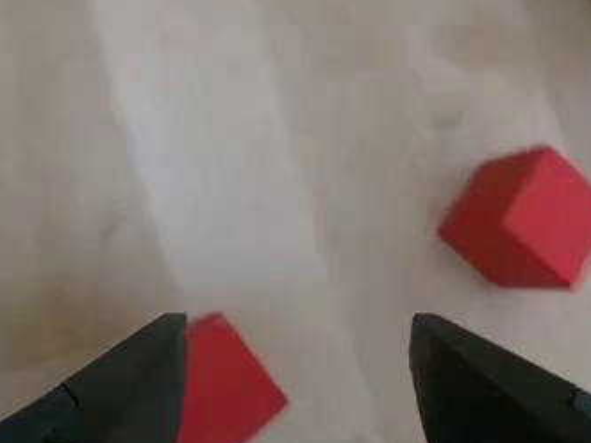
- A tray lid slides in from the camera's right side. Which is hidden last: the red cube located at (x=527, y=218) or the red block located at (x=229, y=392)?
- The red block
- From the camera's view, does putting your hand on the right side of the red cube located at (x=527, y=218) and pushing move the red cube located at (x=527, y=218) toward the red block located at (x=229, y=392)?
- Yes
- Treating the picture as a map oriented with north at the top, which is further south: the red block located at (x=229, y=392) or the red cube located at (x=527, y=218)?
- The red block
